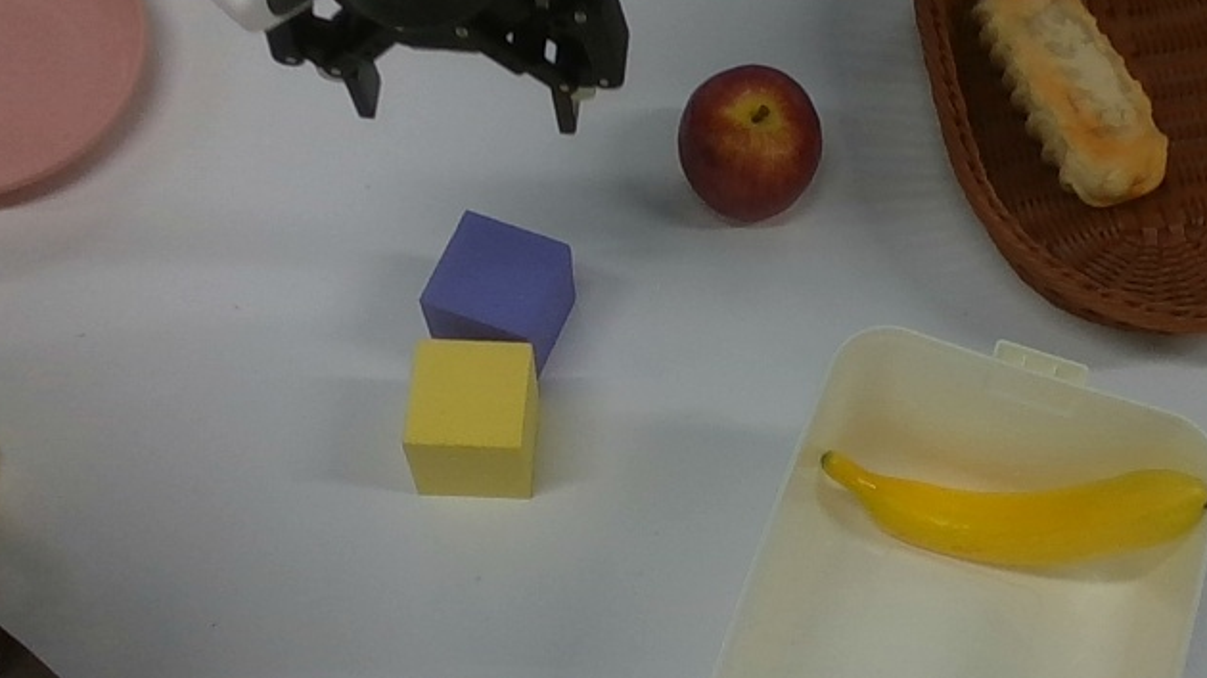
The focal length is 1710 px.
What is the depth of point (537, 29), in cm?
72.2
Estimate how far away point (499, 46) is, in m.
0.706
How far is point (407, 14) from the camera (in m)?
0.653
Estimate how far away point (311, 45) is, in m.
0.735
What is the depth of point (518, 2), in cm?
68.6
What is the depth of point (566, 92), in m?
0.753
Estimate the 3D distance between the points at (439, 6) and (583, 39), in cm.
7.2
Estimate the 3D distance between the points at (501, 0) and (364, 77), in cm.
11.0
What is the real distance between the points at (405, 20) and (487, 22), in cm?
5.1
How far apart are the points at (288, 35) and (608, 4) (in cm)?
13.7
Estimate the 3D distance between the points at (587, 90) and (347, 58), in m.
0.105
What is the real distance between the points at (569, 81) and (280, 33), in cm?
12.2
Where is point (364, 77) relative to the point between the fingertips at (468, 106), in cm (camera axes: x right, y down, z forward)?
-4.4, -0.9, -1.8
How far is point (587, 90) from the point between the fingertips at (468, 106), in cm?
6.0
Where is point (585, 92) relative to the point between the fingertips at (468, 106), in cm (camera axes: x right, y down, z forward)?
5.6, 0.0, -2.8
